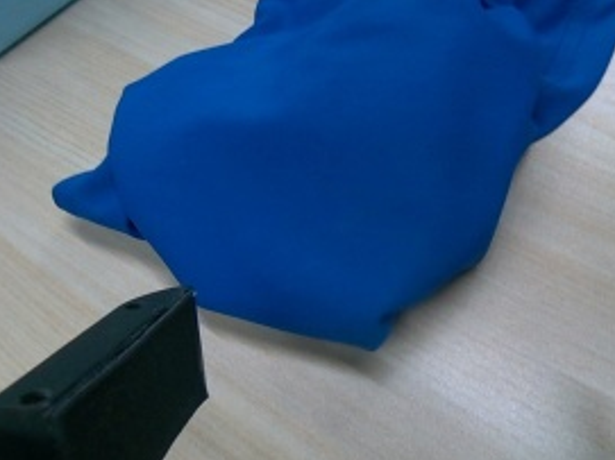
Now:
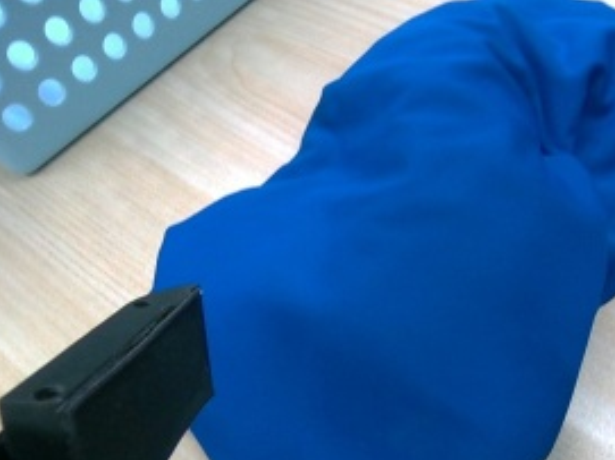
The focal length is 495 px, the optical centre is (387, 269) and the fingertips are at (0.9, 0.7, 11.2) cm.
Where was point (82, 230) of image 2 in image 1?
[44, 106]
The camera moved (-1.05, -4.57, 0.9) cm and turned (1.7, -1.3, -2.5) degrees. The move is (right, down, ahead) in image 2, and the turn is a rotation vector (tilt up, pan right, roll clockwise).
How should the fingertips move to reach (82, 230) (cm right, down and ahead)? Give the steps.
Same point in image 1: (44, 106)
Lens distortion: small
Without the rotation = (44, 106) rotated by (-1.7, 1.3, 2.5) degrees = (70, 110)
Shift in y = 110 − 230 = -120 px
Pixels from centre = 110 − 269 = -159 px
Depth = (focal length × move down − pixels from centre × move ahead) ÷ shift = (495 × (-4.57) − (-159) × 0.9) ÷ (-120) = (-2262.15 − (-143.1)) ÷ (-120) = -2119.05 ÷ (-120) = 17.7 cm
Right of the camera = (x − centre x) × depth ÷ focal length = (82 − 387) × 17.7 ÷ 495 = -10.9 cm
Down from the camera = (y − centre y) × depth ÷ focal length = (230 − 269) × 17.7 ÷ 495 = -1.4 cm
Offset = (right, down, depth) − fingertips = (-10.9, -1.4, 17.7) − (0.9, 0.7, 11.2) = (-11.8, -2.1, 6.5) cm
Between the fingers? no
